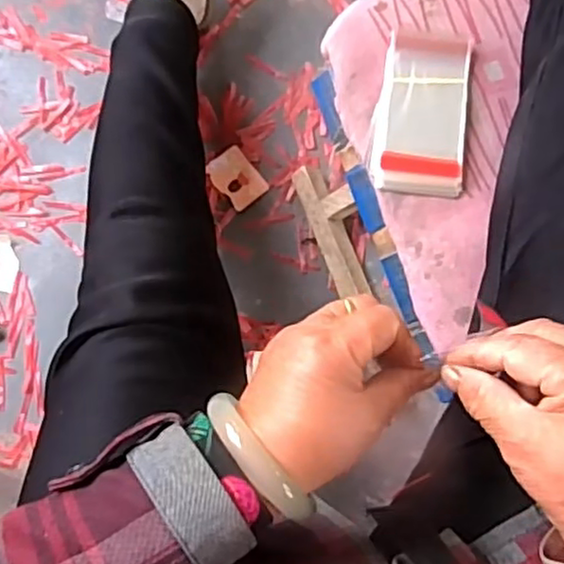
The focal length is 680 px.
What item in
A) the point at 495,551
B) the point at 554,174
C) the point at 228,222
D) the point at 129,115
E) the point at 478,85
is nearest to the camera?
the point at 495,551

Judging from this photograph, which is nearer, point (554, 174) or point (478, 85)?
point (554, 174)

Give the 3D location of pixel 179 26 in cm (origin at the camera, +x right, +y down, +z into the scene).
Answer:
(-10.6, -26.3, 70.9)

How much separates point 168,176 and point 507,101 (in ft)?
0.99

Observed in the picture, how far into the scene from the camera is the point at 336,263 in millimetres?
763

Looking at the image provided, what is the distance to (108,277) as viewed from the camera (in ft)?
1.85

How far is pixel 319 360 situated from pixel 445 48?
0.33 metres

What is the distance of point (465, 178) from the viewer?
0.53 meters

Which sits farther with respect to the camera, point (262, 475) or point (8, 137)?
point (8, 137)

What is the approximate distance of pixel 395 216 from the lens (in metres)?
0.52

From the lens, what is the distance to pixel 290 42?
0.85m

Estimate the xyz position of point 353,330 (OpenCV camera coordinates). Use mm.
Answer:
(33, 23, 314)

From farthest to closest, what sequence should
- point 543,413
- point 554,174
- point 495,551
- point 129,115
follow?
point 129,115, point 554,174, point 495,551, point 543,413

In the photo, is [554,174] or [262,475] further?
[554,174]

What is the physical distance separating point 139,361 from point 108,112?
28.5 centimetres

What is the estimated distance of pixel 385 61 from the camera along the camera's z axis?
53.2 cm

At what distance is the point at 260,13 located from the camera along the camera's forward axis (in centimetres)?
86.5

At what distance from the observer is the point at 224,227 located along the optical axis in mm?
800

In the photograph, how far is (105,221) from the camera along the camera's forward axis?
60.4cm

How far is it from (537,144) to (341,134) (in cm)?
15.4

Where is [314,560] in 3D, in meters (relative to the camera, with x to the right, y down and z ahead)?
(0.018, 0.154, 0.365)

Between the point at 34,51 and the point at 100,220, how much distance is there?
353 mm

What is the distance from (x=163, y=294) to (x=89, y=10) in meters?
0.49
